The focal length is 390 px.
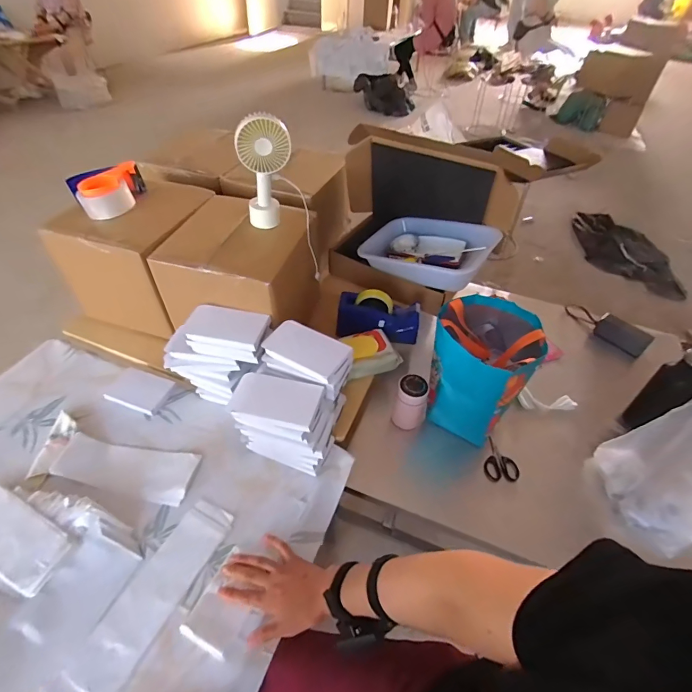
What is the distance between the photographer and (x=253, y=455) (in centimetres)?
76.9

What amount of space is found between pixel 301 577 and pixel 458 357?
0.462 m

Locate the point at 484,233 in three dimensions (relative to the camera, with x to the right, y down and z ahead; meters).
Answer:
(0.375, -0.306, 1.063)

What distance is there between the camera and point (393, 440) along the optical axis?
40.31 inches

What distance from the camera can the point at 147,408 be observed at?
2.753ft

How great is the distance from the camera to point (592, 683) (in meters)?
0.219

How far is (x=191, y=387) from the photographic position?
0.879m

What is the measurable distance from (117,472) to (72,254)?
0.468 meters

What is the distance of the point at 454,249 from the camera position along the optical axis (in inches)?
44.16

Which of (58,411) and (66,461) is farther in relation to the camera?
(58,411)

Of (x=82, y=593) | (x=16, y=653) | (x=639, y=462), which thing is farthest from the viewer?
(x=639, y=462)

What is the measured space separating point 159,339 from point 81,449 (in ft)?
0.990

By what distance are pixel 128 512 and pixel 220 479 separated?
15.6 centimetres

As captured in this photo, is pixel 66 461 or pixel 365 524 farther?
pixel 365 524

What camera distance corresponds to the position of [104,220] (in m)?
0.872

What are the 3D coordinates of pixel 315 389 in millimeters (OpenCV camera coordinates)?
(-52, 74, 662)

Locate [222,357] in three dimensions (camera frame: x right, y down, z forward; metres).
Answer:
(-0.246, 0.023, 0.785)

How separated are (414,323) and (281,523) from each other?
0.537m

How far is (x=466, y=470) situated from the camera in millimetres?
909

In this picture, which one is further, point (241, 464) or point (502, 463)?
point (502, 463)

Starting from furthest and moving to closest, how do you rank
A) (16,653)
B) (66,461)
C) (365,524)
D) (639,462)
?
(365,524) → (639,462) → (66,461) → (16,653)

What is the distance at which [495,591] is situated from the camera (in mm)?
345

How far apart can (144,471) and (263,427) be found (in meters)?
0.263
